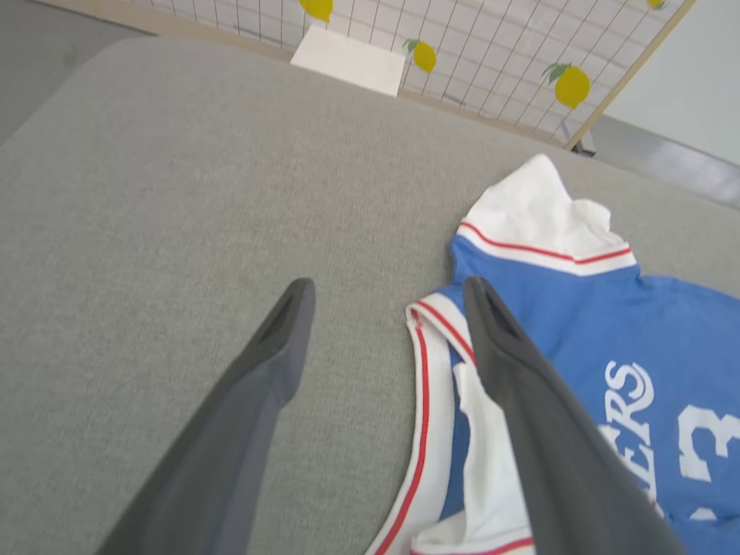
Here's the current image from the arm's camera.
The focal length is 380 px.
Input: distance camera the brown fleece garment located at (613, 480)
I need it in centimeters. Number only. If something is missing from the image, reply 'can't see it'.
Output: can't see it
Input: Point to the garment, then give the depth in centimeters. If something is missing from the image, reply 'can't see it'.
Output: (692, 340), 30.6 centimetres
